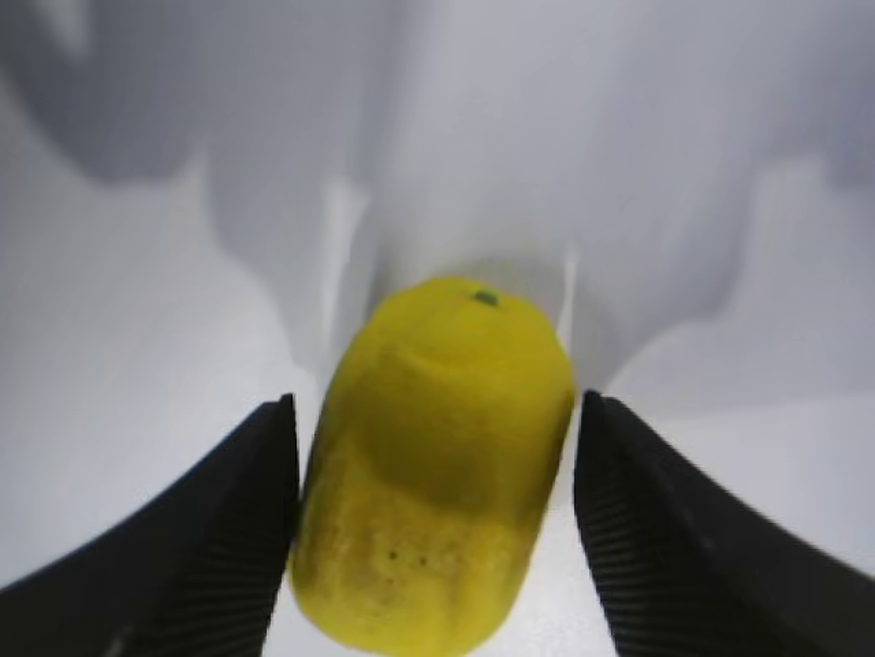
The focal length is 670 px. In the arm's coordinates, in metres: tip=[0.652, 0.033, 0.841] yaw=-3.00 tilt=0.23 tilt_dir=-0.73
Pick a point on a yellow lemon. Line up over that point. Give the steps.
Yellow lemon: at (431, 467)
Spot straight below the gripper: (433, 444)
Offset right in the picture ≈ 0.002 m
Offset up in the picture ≈ 0.004 m
Picture right, in the arm's axes = (cos(yaw), sin(yaw)) = (cos(-3.00), sin(-3.00)) = (-0.990, -0.141)
Picture up, in the arm's axes = (-sin(yaw), cos(yaw)) = (0.141, -0.990)
Move = offset right · picture right + offset up · picture up = 0.002 · (-0.990, -0.141) + 0.004 · (0.141, -0.990) = (-0.001, -0.004) m
New position = tip + move = (0.652, 0.033) + (-0.001, -0.004) = (0.651, 0.029) m
Length of the move = √((-0.001)² + (-0.004)²) = 0.004 m
Lined up already (within 0.02 m)? 0.004 < 0.02, so yes
